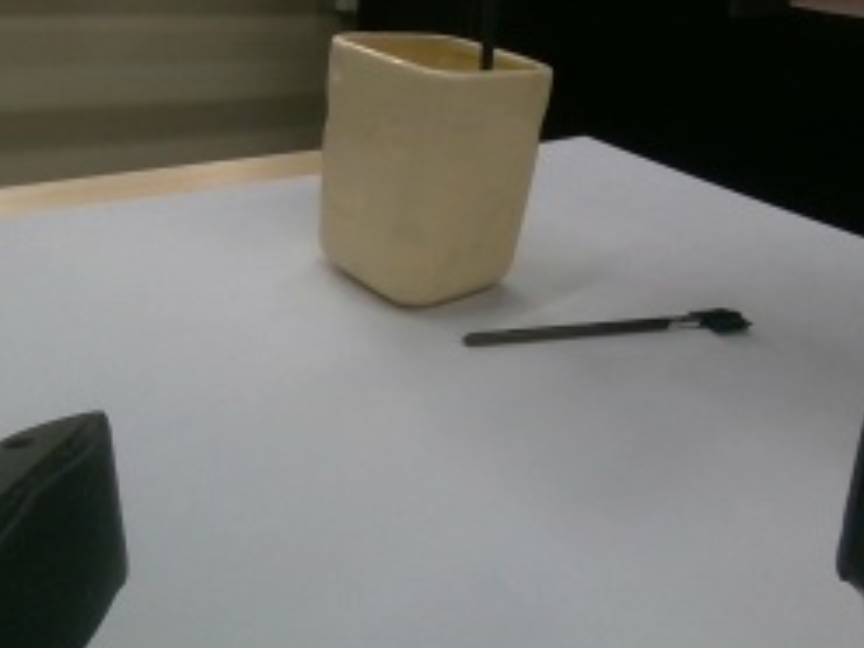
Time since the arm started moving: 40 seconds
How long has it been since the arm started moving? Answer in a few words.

40 seconds

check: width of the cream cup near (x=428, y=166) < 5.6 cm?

No

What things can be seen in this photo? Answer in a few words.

A cup, a small brush, a table, gripper fingers

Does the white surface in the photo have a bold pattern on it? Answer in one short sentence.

No, it looks plain, with only soft shadows.

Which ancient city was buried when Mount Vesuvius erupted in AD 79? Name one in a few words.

Pompeii

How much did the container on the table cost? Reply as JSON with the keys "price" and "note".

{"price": null, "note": "The photo doesn't show what it cost."}

